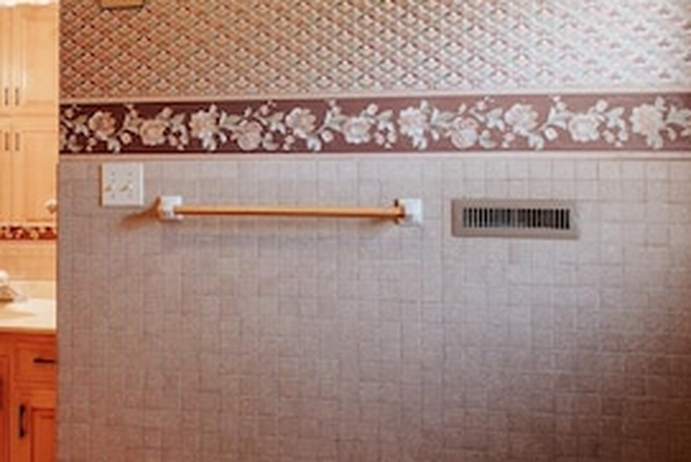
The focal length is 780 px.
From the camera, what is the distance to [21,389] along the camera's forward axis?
2.42 meters

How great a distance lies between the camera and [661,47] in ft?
6.63

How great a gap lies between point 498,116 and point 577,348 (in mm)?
586

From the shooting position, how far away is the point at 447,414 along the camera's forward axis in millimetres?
2050

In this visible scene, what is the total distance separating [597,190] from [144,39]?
119cm

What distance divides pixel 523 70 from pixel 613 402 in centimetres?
82

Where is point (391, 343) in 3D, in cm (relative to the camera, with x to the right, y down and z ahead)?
(10, 27, 204)

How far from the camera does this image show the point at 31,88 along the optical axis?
9.33 feet

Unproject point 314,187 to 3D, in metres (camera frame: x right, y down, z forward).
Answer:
(-0.09, -0.11, 2.02)

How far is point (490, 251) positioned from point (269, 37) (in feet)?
2.52

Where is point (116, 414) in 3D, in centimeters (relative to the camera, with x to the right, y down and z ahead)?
(-62, 49, 204)

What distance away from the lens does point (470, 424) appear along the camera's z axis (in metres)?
2.05

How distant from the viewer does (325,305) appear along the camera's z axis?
6.66 feet

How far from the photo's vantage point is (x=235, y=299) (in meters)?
2.03

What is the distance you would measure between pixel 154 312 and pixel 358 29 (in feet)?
2.98

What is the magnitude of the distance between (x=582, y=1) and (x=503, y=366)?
0.90 m

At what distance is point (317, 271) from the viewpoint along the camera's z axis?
2029 millimetres

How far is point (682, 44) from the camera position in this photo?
2.02 metres
